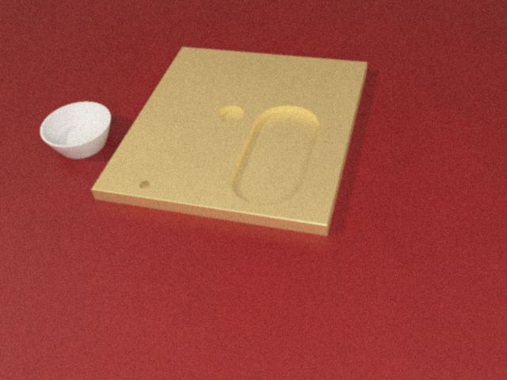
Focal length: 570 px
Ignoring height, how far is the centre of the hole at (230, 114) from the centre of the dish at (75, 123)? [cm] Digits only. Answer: 12.4
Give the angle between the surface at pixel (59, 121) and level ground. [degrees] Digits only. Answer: 67
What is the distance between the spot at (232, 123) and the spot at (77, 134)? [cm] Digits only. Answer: 13.1
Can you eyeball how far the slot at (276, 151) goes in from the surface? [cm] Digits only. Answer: 0.6
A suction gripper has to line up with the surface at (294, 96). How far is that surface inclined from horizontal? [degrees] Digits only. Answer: 0
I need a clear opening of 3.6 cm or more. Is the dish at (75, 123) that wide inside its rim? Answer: yes
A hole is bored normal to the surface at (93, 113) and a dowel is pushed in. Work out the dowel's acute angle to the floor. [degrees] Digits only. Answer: 23
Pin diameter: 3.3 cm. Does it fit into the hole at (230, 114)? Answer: no
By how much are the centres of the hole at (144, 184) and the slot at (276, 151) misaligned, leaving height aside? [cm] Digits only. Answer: 10.1
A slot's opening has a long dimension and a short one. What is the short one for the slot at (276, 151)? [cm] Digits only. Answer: 5.2
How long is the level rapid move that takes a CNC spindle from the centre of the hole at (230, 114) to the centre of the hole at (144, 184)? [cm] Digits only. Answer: 9.7
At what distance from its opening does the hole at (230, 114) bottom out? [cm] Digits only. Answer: 0.5
